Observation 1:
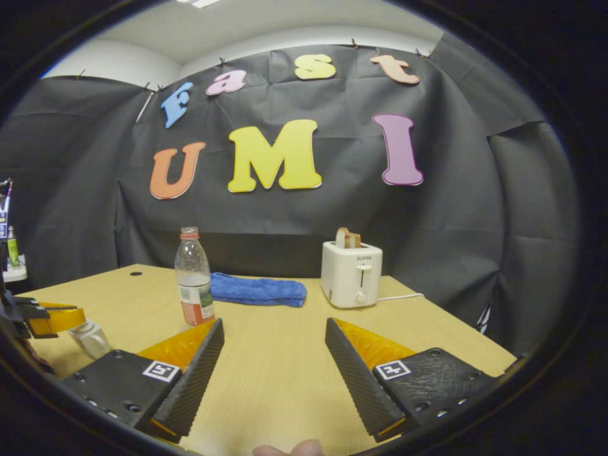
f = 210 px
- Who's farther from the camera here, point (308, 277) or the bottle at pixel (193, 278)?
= point (308, 277)
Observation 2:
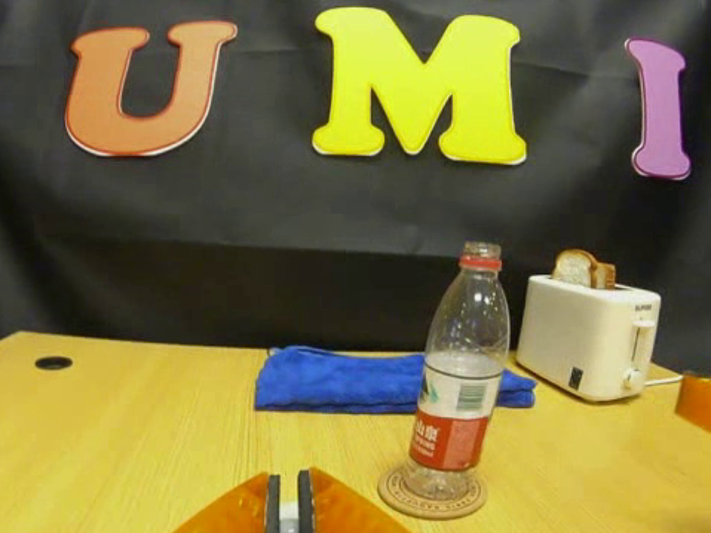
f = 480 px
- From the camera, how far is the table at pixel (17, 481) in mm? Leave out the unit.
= 260
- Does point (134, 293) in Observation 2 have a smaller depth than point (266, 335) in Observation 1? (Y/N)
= N
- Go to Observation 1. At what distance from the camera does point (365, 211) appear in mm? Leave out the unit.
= 670
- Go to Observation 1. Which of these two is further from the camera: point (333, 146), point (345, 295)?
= point (333, 146)
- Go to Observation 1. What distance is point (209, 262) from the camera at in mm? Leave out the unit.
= 773
